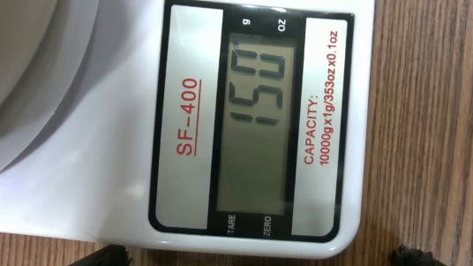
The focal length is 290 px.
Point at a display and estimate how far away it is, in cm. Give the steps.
Pixel: (255, 132)
Edge pixels: (250, 212), (262, 36)
Span in the image = sqrt((262 - 250)**2 + (212 - 36)**2) = 176 px
True span ~ 5.2 cm
Depth = focal length * true span / span in the image = 290 * 5.2 / 176 = 8.6 cm
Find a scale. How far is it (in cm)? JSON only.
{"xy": [198, 158], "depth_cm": 8.4}
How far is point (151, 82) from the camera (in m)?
0.083
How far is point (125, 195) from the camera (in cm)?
8.3
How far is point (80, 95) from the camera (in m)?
0.084
